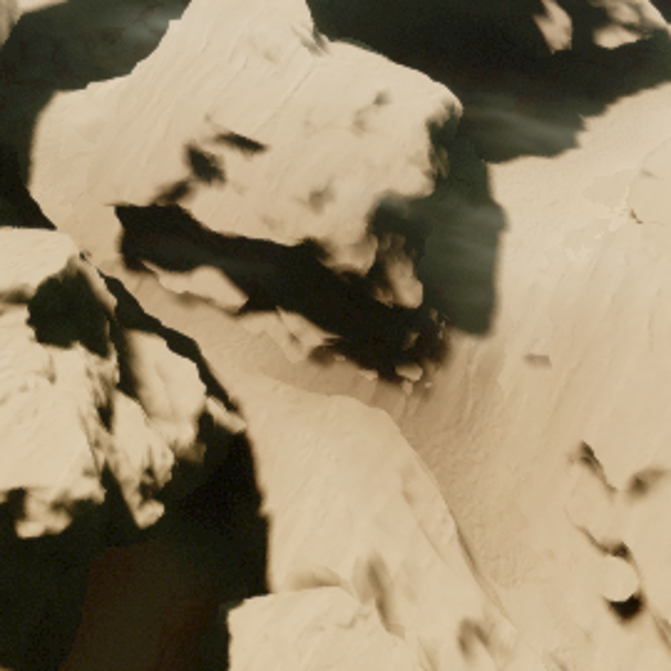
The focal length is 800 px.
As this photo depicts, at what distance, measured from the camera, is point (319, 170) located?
3400cm

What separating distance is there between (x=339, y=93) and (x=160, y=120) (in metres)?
8.16

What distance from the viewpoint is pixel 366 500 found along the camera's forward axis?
24233 millimetres

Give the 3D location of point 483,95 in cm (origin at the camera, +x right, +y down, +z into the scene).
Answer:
(835, -1459, 5040)

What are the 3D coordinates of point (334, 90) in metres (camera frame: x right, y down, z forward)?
(-0.33, -11.14, 36.36)

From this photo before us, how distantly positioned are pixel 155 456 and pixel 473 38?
4117 cm

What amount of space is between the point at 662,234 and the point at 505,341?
8.22 metres

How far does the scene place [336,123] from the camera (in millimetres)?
35779

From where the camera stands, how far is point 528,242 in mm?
41217

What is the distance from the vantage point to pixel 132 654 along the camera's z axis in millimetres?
25003

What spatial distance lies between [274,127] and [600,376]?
53.3 feet

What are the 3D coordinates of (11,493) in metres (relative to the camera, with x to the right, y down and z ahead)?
(-6.81, 3.31, 15.74)

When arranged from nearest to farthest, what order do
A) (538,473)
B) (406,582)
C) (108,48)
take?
(406,582), (538,473), (108,48)

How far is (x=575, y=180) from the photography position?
4530 centimetres

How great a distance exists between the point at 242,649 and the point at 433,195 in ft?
76.9

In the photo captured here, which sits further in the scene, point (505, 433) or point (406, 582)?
point (505, 433)

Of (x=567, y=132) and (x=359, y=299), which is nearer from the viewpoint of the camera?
(x=359, y=299)

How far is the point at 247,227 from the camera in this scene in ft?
109

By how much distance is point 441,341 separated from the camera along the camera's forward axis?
118 ft

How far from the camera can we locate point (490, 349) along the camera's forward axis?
121ft

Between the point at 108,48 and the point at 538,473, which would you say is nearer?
the point at 538,473

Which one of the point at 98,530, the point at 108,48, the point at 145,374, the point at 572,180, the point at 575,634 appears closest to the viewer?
the point at 98,530

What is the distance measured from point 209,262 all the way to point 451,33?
26094 mm
